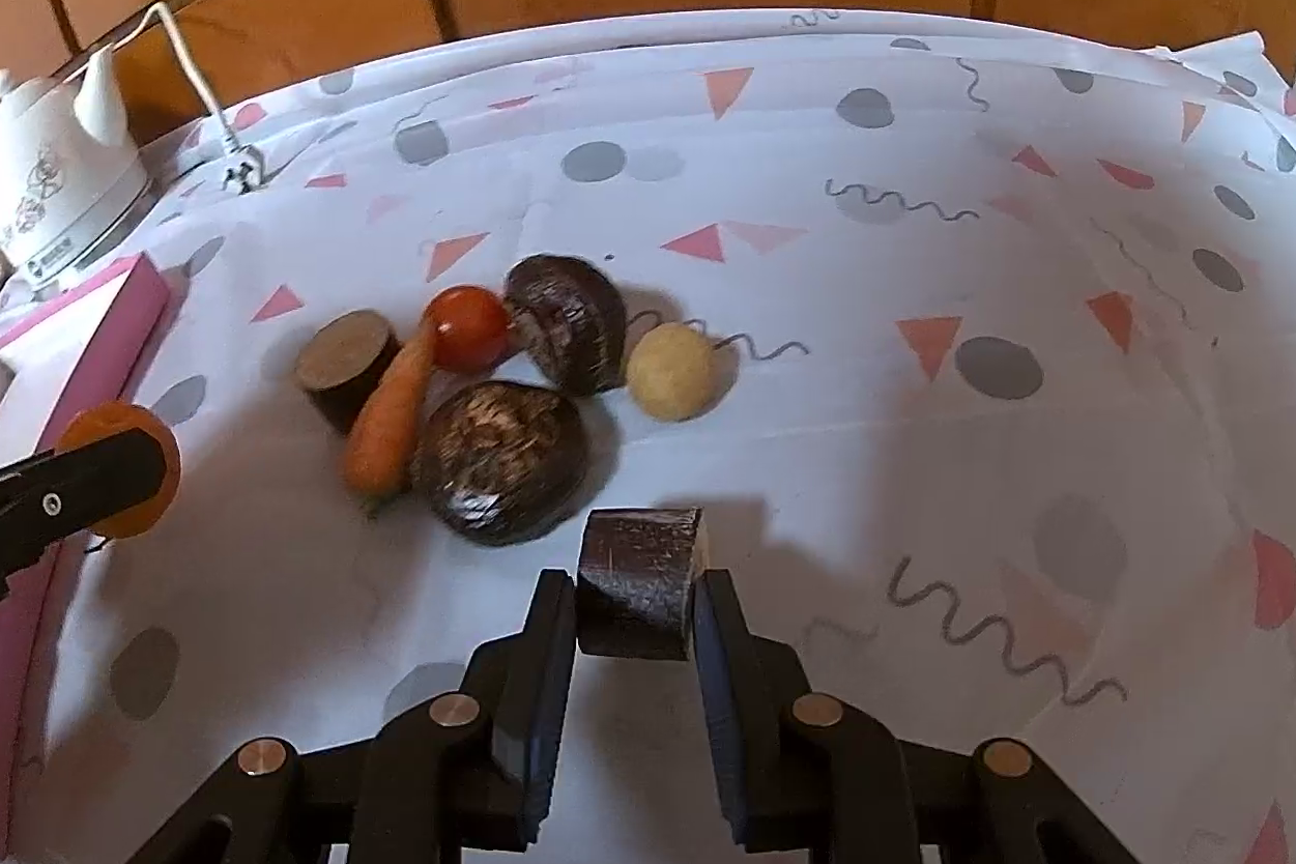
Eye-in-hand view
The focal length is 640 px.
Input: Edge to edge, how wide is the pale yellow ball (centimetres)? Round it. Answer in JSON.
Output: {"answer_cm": 3}
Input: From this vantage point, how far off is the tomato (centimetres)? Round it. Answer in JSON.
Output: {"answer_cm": 19}
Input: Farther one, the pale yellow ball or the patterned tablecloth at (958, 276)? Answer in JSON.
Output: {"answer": "patterned tablecloth"}
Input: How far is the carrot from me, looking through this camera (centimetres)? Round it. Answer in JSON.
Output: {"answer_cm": 17}
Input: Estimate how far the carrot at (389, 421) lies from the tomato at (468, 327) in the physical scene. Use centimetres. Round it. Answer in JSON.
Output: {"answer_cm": 4}
